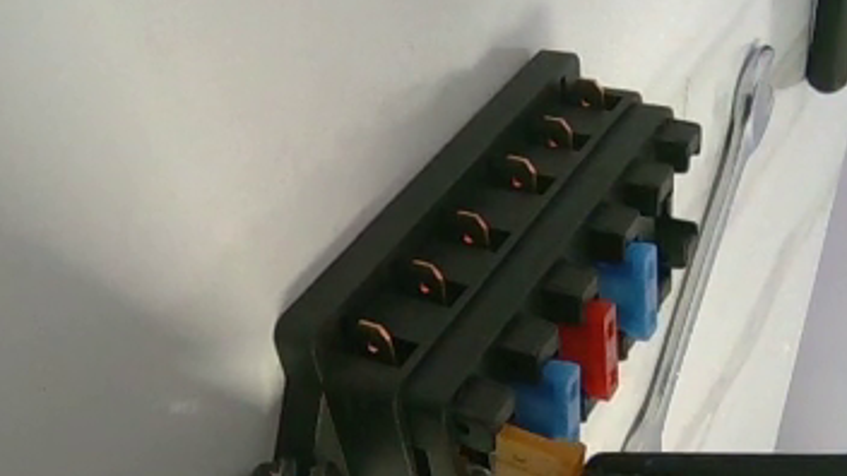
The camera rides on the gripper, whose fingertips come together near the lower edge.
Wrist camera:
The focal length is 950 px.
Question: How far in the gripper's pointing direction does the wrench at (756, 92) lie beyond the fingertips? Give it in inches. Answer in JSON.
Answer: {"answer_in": 8}

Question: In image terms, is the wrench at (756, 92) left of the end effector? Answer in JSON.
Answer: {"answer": false}

